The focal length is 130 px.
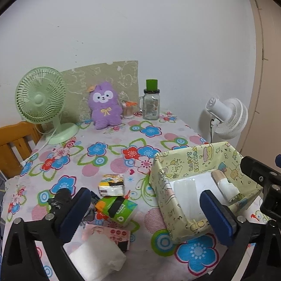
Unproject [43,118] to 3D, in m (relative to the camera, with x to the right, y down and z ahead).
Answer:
(-0.358, -0.087, 0.396)

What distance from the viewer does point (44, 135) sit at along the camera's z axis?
0.557 meters

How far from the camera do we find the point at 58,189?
0.867ft

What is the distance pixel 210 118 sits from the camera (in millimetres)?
899

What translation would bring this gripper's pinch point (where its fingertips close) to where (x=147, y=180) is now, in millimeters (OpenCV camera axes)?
(13, 54, 188)

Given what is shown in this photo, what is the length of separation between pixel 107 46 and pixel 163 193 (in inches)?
25.42

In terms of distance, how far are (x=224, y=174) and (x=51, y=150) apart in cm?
58.7

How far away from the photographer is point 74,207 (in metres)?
0.076

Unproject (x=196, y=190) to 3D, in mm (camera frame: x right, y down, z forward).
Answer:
(129, 113, 270)

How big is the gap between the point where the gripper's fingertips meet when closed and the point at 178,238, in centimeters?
11.3

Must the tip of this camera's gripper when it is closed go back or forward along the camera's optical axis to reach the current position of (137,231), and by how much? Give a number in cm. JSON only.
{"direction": "forward", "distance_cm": 8.0}

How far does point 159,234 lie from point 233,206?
0.141 meters

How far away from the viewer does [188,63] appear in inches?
25.38

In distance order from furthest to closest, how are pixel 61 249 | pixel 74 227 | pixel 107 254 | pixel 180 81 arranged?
pixel 180 81 > pixel 107 254 > pixel 74 227 > pixel 61 249

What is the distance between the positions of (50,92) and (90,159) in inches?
10.77

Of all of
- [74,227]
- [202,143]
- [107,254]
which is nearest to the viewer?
[74,227]

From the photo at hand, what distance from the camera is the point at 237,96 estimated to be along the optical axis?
0.854 meters

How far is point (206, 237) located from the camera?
0.586 feet

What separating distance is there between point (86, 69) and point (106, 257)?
26.94 inches

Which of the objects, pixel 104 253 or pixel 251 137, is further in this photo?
pixel 251 137

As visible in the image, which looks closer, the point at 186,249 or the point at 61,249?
the point at 61,249

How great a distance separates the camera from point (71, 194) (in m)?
0.280

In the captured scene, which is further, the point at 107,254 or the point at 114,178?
the point at 114,178

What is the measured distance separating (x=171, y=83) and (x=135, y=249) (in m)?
0.751

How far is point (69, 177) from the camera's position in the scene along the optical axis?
0.327 meters

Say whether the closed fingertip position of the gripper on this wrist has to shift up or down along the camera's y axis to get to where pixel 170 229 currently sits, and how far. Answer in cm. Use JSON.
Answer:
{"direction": "down", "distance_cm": 10.0}

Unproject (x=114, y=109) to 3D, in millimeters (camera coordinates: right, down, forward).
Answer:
(-110, -136, 558)
